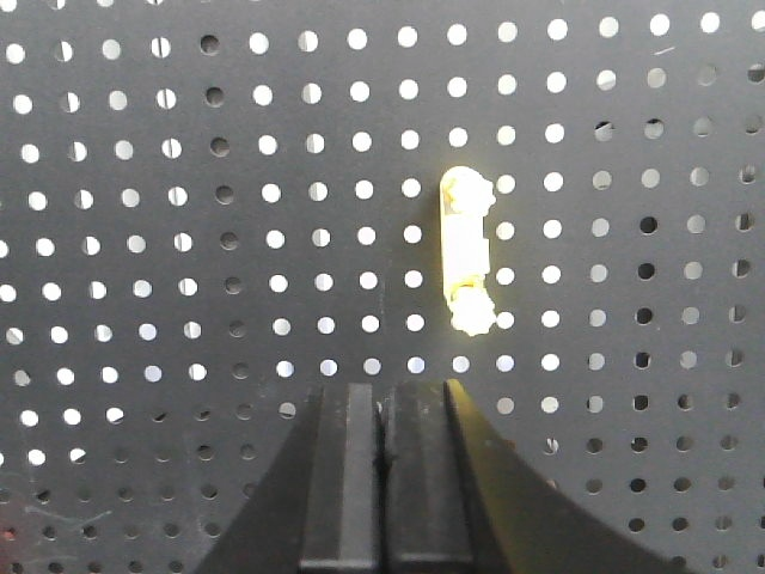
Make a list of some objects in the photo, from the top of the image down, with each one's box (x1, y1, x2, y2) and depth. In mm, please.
1. black perforated pegboard: [0, 0, 765, 573]; 203 mm
2. yellow plastic handle: [440, 166, 496, 336]; 184 mm

